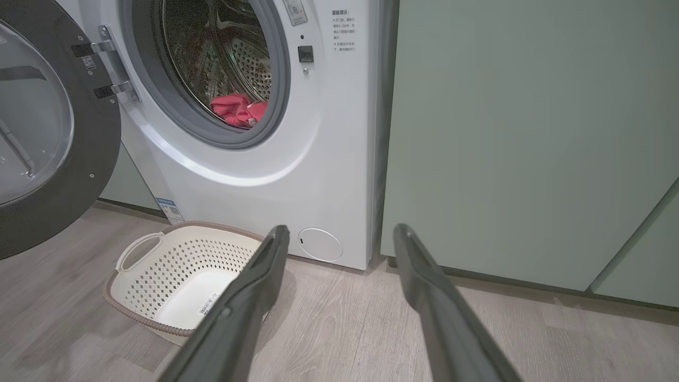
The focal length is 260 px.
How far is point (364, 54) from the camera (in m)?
0.365
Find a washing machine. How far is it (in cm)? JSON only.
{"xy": [154, 72], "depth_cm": 53.2}
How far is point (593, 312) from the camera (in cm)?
58.5
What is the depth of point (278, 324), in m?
0.600
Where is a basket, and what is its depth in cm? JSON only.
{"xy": [163, 291], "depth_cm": 64.3}
